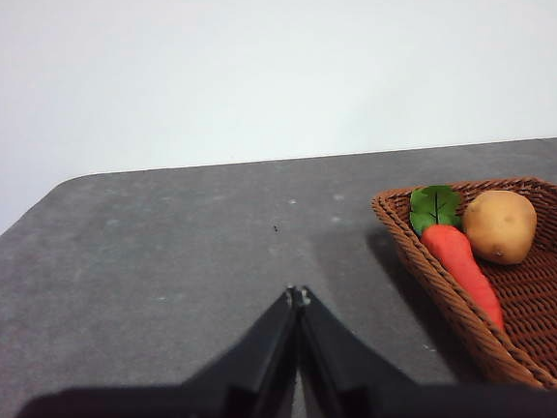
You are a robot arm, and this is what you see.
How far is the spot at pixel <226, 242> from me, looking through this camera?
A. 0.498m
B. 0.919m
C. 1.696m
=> A
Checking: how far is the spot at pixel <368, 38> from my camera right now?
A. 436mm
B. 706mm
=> B
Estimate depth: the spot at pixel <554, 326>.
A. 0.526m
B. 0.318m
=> B
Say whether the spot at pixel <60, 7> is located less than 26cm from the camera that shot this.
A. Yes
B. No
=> B
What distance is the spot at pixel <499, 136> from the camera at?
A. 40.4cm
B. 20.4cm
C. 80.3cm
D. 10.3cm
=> C
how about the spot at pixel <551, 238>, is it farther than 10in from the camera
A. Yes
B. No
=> A
